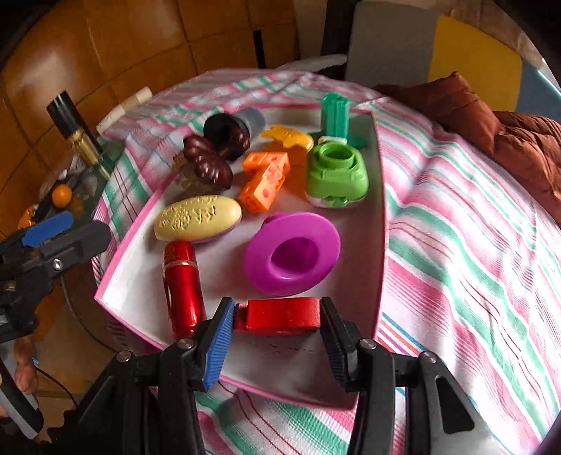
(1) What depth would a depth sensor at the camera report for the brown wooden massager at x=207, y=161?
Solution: Measured from the camera, the brown wooden massager at x=207, y=161 is 16.0 centimeters away.
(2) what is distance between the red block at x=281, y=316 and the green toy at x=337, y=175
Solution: A string stretched from the red block at x=281, y=316 to the green toy at x=337, y=175 would measure 10.3 centimeters.
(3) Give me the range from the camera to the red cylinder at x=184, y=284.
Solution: In this image, the depth of the red cylinder at x=184, y=284 is roughly 12.2 centimeters.
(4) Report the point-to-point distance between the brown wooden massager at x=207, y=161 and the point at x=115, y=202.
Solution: The distance from the brown wooden massager at x=207, y=161 to the point at x=115, y=202 is 17.1 centimeters.
